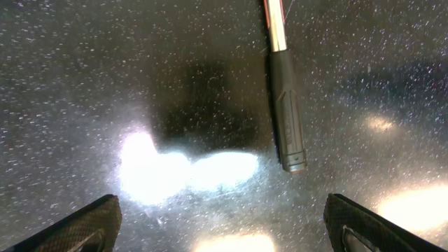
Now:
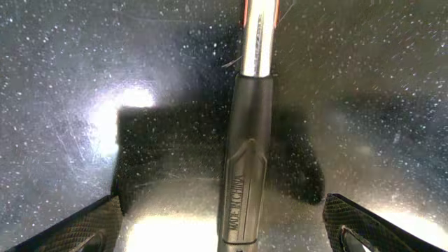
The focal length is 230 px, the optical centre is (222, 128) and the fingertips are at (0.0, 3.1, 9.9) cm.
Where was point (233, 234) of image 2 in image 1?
[290, 147]
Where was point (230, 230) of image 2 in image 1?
[287, 145]
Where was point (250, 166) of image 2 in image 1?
[290, 100]
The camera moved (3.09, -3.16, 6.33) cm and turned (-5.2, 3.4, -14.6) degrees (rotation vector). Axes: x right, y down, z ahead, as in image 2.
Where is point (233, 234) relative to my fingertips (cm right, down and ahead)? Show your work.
Match in image 1: (290, 147)
Lens distortion: small
With the camera's turn undone = (290, 147) rotated by (5.2, -3.4, 14.6) degrees = (271, 141)
Disparity in y = 141 - 234 = -93 px
Pixels from centre = 141 - 128 = 13 px
Depth = (focal length × move down - pixels from centre × move ahead) / disparity = (230 × (-3.16) - 13 × 6.33) / (-93) = (-726.8 - 82.29) / (-93) = -809.09 / (-93) = 8.7 cm
Right of the camera = (x - centre x) × depth / focal length = (233 - 222) × 8.7 / 230 = 0.4 cm
Down from the camera = (y - centre y) × depth / focal length = (234 - 128) × 8.7 / 230 = 4.0 cm
Offset = (right, down, depth) - fingertips = (0.4, 4.0, 8.7) - (0.0, 3.1, 9.9) = (0.4, 0.9, -1.2) cm
Would closing now pinch that exact spot? yes
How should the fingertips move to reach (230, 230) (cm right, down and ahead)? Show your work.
Match in image 1: (287, 145)
Lens distortion: small
With the camera's turn undone = (287, 145) rotated by (5.2, -3.4, 14.6) degrees = (269, 138)
Disparity in y = 138 - 230 = -92 px
Pixels from centre = 138 - 128 = 10 px
Depth = (focal length × move down - pixels from centre × move ahead) / disparity = (230 × (-3.16) - 10 × 6.33) / (-92) = (-726.8 - 63.3) / (-92) = -790.1 / (-92) = 8.6 cm
Right of the camera = (x - centre x) × depth / focal length = (230 - 222) × 8.6 / 230 = 0.3 cm
Down from the camera = (y - centre y) × depth / focal length = (230 - 128) × 8.6 / 230 = 3.8 cm
Offset = (right, down, depth) - fingertips = (0.3, 3.8, 8.6) - (0.0, 3.1, 9.9) = (0.3, 0.7, -1.3) cm
Would closing now pinch that exact spot? yes
